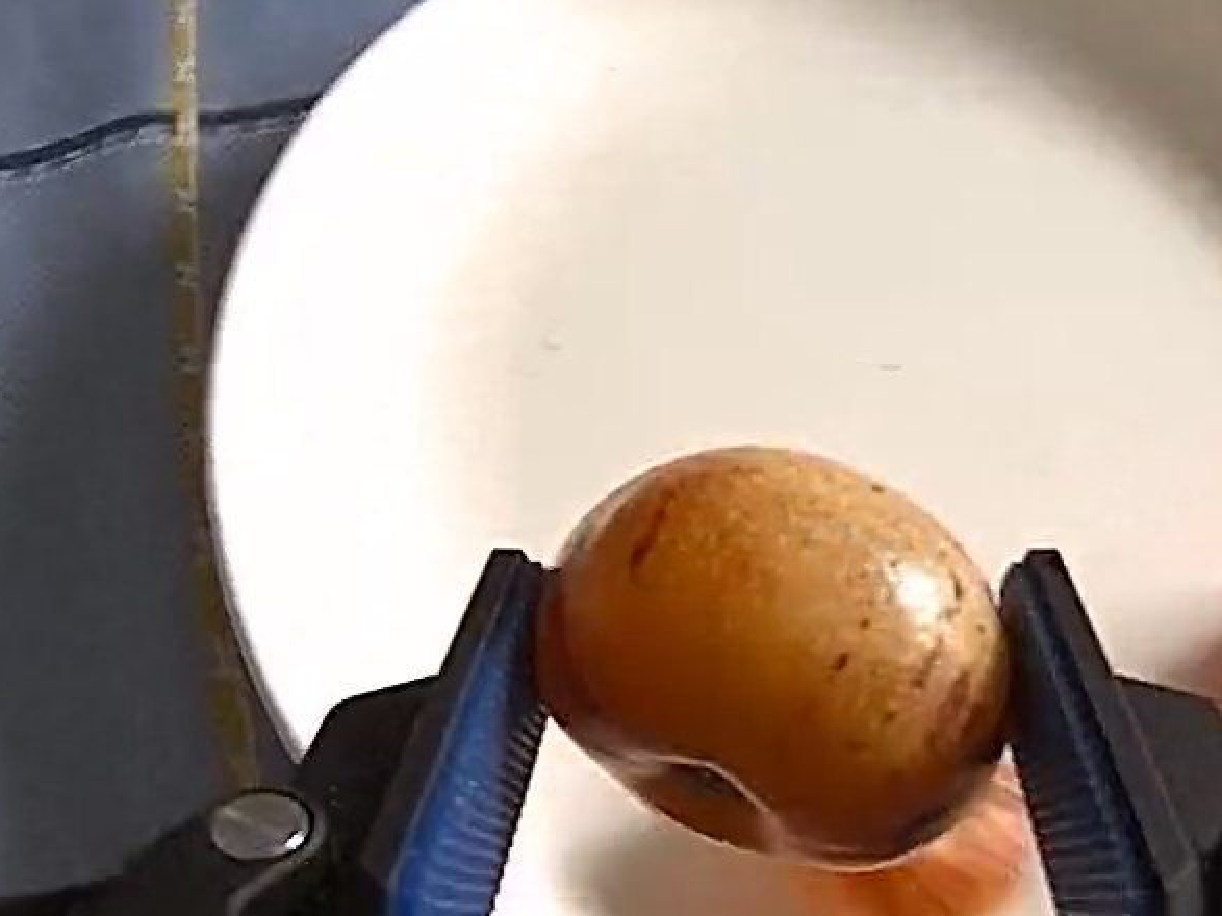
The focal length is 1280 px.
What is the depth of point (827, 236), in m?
0.260
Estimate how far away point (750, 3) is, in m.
0.281
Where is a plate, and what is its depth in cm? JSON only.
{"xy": [946, 190], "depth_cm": 27.2}
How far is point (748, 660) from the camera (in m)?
0.098
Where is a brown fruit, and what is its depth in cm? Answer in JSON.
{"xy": [771, 642], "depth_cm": 9.8}
